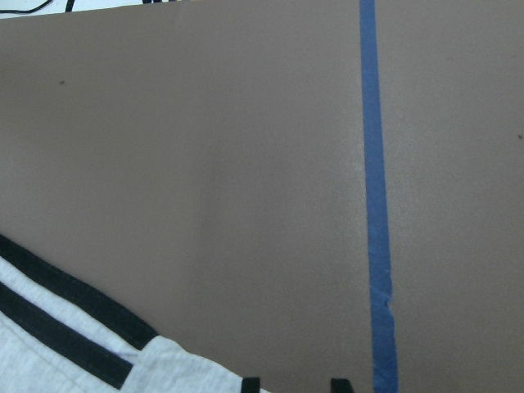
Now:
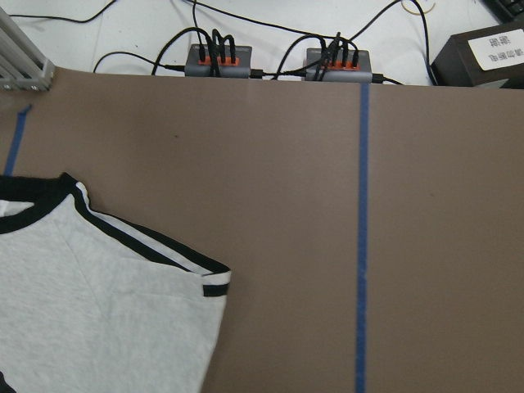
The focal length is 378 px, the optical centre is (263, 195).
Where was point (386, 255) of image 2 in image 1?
[434, 260]
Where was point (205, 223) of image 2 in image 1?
[78, 211]
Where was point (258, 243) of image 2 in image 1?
[165, 244]
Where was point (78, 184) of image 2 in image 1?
out of view
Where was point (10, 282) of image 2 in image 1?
out of view
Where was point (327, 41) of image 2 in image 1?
out of view
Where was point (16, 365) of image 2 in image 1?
out of view
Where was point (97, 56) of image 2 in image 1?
hidden
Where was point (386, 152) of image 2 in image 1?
[416, 75]
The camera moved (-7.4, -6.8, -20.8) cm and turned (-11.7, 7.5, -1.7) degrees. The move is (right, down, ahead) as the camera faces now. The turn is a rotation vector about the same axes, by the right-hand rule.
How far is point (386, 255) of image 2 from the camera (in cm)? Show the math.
In image 1: (434, 260)
Lens distortion: small
With the camera's turn undone = (434, 260) rotated by (11.7, -7.5, 1.7) degrees = (375, 185)
Disparity in y = 185 - 255 = -70 px
Pixels from centre = 185 - 195 = -10 px
Depth = (focal length × move down - pixels from centre × move ahead) / disparity = (378 × (-6.8) - (-10) × (-20.8)) / (-70) = (-2570.4 - 208) / (-70) = -2778.4 / (-70) = 39.7 cm
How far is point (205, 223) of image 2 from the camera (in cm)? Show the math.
In image 1: (78, 211)
Lens distortion: small
With the camera's turn undone = (78, 211) rotated by (11.7, -7.5, 1.7) degrees = (9, 124)
Disparity in x = 9 - 205 = -196 px
Pixels from centre = 9 - 263 = -254 px
Depth = (focal length × move right - pixels from centre × move ahead) / disparity = (378 × (-7.4) - (-254) × (-20.8)) / (-196) = (-2797.2 - 5283.2) / (-196) = -8080.4 / (-196) = 41.2 cm
